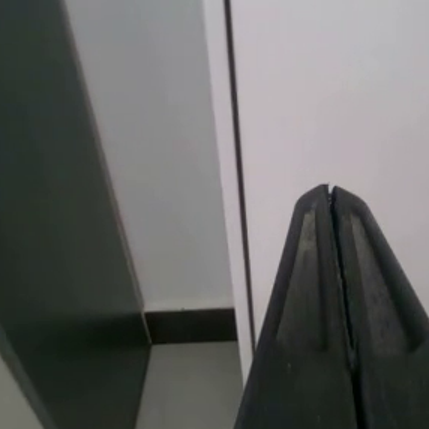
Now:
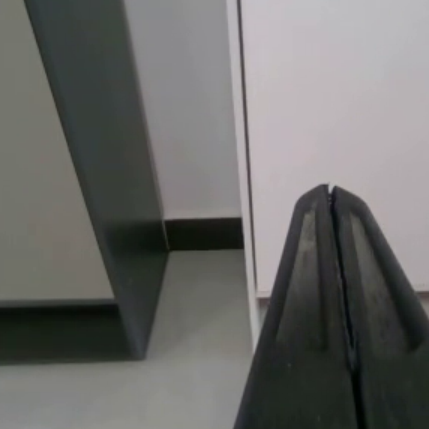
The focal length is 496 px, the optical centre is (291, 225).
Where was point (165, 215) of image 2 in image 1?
[145, 306]
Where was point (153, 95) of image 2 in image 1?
[126, 169]
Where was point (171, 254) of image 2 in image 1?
[155, 348]
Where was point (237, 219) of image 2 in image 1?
[232, 308]
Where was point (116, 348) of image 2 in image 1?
out of view
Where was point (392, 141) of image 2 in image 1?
out of view
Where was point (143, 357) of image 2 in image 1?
out of view
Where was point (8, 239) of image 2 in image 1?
out of view
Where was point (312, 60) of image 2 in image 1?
[357, 179]
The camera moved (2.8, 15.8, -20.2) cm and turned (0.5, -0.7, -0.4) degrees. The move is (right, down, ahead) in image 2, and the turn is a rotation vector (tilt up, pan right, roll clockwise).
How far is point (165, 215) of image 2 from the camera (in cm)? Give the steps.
Same point in image 1: (145, 306)
Lens distortion: small
With the camera's turn undone = (145, 306) rotated by (-0.5, 0.7, 0.4) degrees = (151, 309)
Shift in y = 309 − 215 = 94 px
Pixels from centre = 309 − 225 = 84 px
Depth = (focal length × move down − pixels from centre × move ahead) / shift = (496 × 15.8 − 84 × (-20.2)) / 94 = (7836.8 − (-1696.8)) / 94 = 9533.6 / 94 = 101.4 cm
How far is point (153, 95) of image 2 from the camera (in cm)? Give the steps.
Same point in image 1: (126, 169)
Lens distortion: small
With the camera's turn undone = (126, 169) rotated by (-0.5, 0.7, 0.4) degrees = (133, 172)
Shift in y = 172 − 95 = 77 px
Pixels from centre = 172 − 225 = -53 px
Depth = (focal length × move down − pixels from centre × move ahead) / shift = (496 × 15.8 − (-53) × (-20.2)) / 77 = (7836.8 − 1070.6) / 77 = 6766.2 / 77 = 87.9 cm
